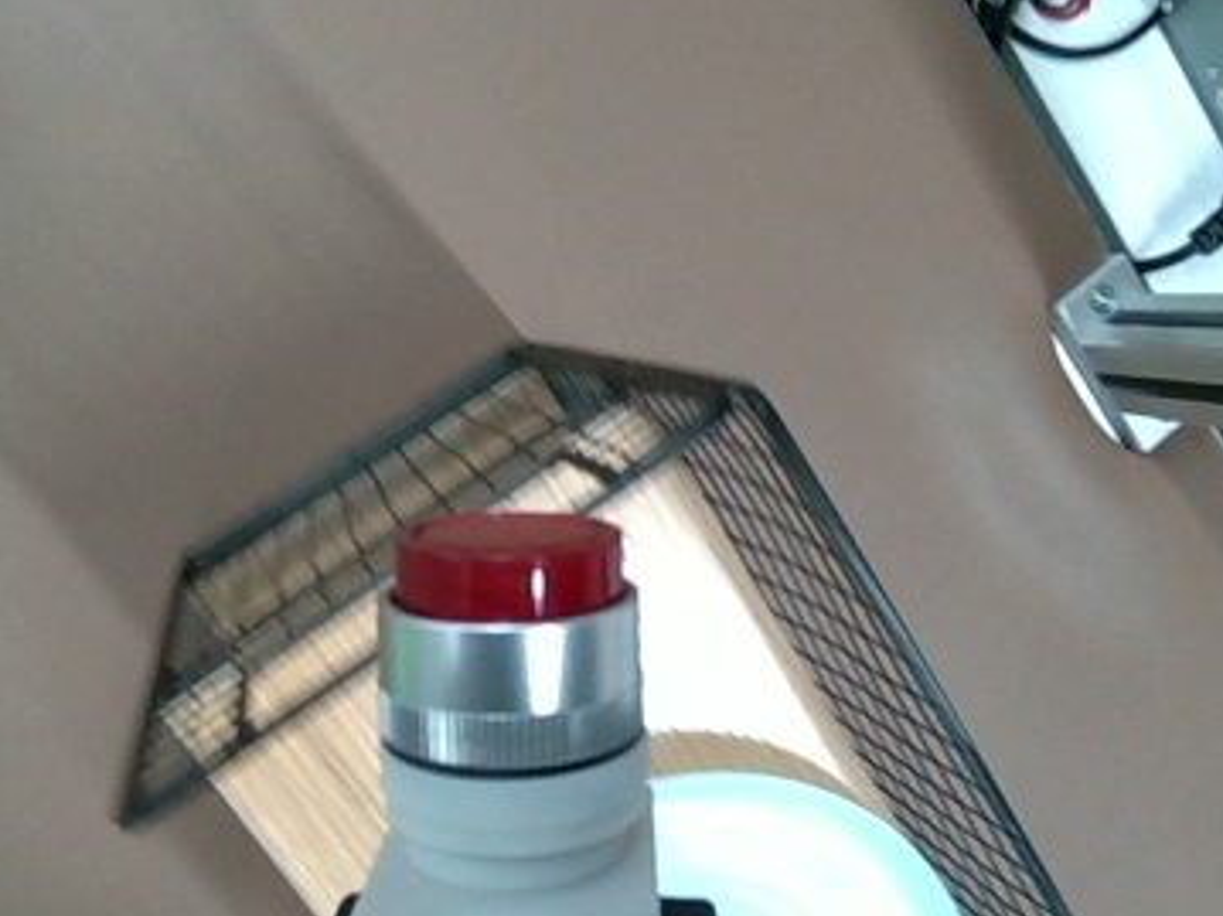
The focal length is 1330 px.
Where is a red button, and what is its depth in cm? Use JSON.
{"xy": [471, 566], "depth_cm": 13.2}
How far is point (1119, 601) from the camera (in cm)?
59.7
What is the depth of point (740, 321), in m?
0.53
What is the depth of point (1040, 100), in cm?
55.8
